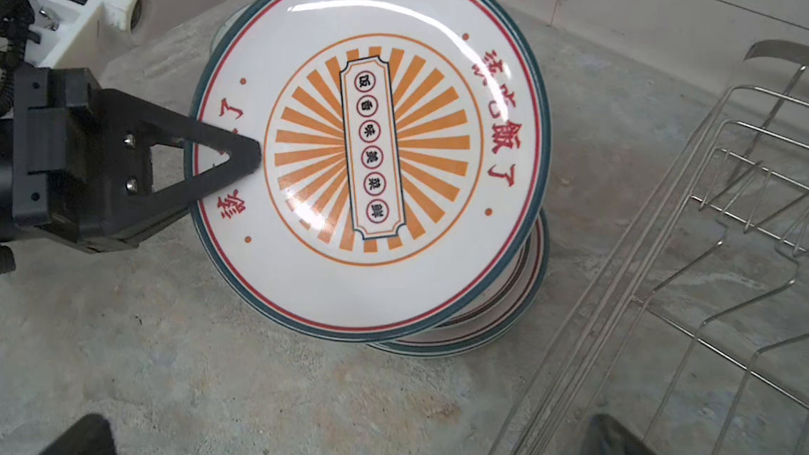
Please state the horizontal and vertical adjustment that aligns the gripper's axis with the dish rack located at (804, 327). 32.4 centimeters to the right, then 14.9 centimeters down
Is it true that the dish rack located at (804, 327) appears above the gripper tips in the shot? Yes
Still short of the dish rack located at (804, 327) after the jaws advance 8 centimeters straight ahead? Yes
